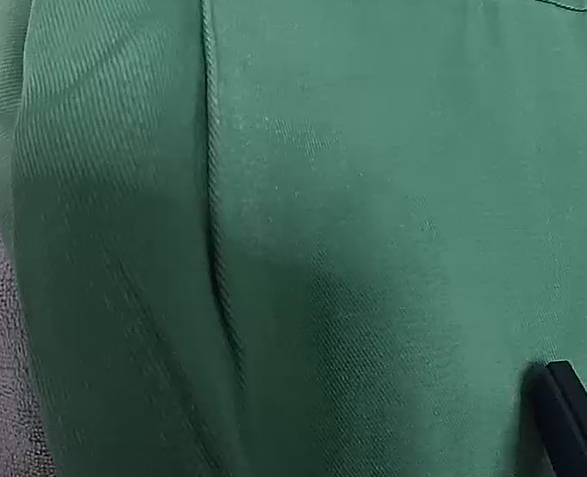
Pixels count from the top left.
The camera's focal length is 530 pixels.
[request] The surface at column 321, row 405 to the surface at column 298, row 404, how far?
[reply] 0.4 centimeters.
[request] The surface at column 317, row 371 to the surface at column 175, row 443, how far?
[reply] 3.2 centimeters.
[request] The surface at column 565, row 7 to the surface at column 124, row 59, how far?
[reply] 13.4 centimeters.
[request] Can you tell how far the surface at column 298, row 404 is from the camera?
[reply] 9.6 centimeters.
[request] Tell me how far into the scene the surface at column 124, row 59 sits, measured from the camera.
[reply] 9.1 centimeters.
